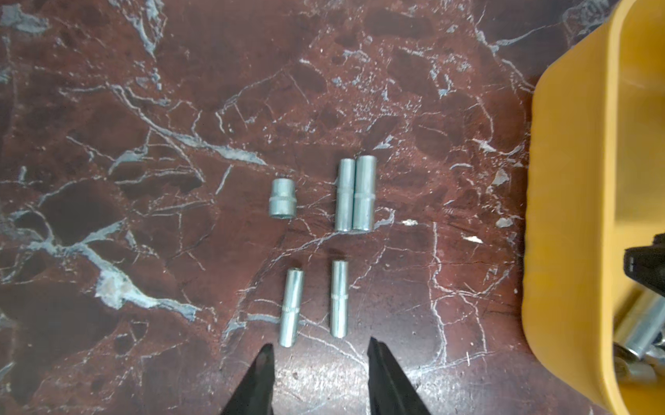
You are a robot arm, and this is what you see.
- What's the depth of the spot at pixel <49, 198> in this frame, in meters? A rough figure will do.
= 0.16
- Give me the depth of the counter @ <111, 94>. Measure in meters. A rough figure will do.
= 0.17
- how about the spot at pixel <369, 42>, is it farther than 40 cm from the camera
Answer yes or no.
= no
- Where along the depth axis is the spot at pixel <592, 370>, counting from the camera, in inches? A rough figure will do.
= 5
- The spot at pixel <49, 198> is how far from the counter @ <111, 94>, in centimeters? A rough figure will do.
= 8
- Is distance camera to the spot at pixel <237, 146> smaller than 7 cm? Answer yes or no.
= no
